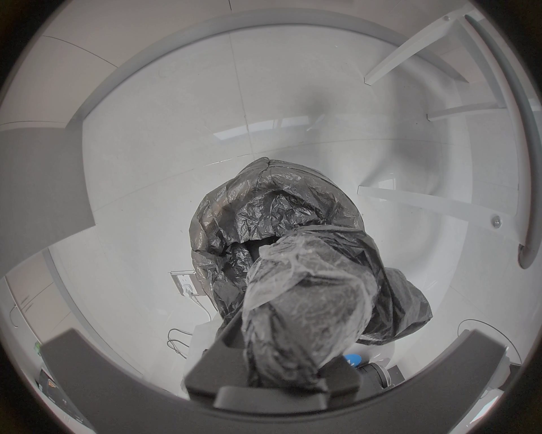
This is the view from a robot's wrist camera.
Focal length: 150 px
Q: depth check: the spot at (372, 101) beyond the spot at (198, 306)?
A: No.
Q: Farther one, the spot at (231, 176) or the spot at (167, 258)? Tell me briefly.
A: The spot at (167, 258), by depth.
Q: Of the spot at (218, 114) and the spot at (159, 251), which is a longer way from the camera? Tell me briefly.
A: The spot at (159, 251).
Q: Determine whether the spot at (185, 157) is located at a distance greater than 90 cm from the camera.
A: No.
